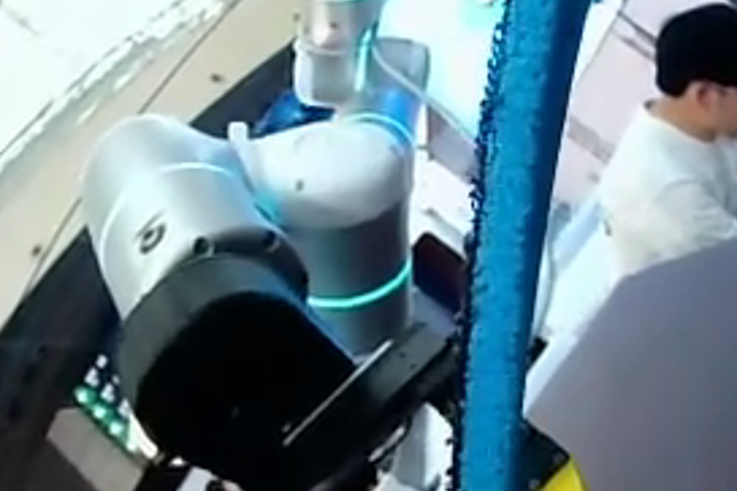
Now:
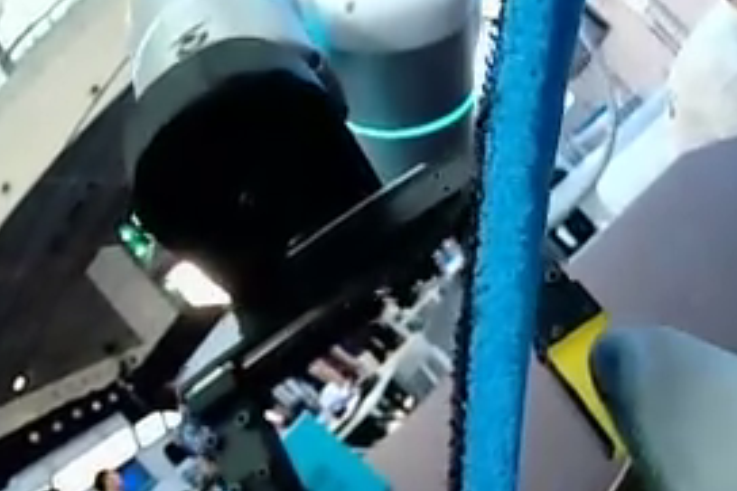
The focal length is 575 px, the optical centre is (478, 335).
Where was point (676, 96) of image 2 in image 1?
[610, 214]
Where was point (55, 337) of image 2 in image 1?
out of view
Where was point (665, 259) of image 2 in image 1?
[623, 400]
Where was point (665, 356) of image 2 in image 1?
moved
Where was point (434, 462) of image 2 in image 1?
out of view
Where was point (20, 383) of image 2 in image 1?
out of view
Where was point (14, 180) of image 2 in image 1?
out of view
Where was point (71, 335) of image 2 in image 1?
out of view
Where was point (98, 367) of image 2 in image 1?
out of view
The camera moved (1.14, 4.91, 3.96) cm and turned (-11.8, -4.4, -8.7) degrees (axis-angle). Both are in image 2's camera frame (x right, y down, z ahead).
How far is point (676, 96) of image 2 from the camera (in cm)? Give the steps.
In image 1: (610, 214)
Lens distortion: too large to triangulate
Depth by eye ≈ 104.3 cm
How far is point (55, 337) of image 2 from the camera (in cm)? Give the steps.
In image 1: out of view, so can't triangulate
Depth by eye ≈ 594.1 cm
